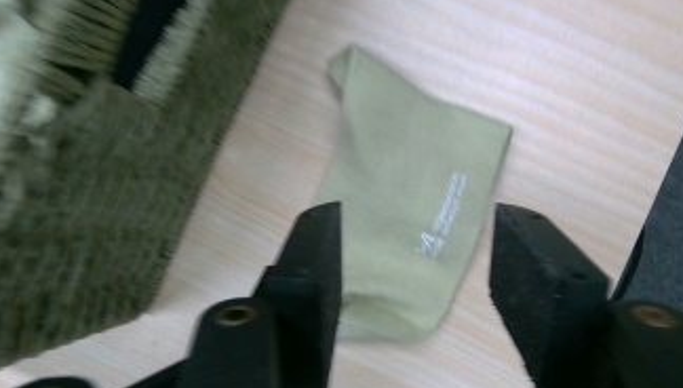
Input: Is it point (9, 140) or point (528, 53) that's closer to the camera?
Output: Point (9, 140).
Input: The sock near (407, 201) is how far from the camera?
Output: Around 21.6 centimeters.
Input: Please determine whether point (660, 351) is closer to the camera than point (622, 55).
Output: Yes.
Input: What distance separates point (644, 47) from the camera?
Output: Around 21.1 centimeters.
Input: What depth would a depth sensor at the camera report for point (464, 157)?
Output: Around 21.4 centimeters.
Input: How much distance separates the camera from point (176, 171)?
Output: Around 19.3 centimeters.
